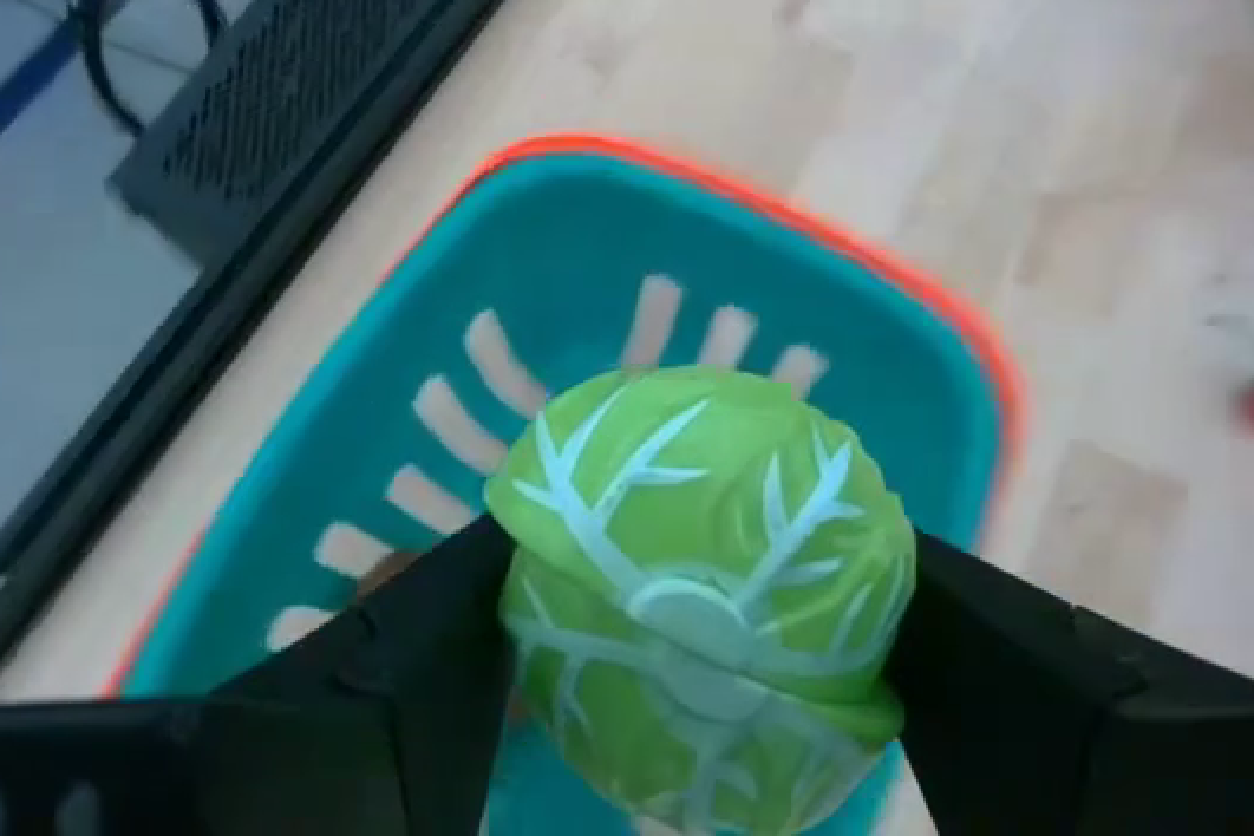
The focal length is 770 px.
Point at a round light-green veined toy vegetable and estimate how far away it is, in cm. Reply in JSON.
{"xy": [697, 508], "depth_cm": 7.7}
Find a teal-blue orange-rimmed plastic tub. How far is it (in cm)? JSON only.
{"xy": [603, 260], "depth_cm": 24.0}
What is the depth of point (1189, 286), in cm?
31.5
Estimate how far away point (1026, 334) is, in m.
0.31
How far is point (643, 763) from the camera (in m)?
0.08
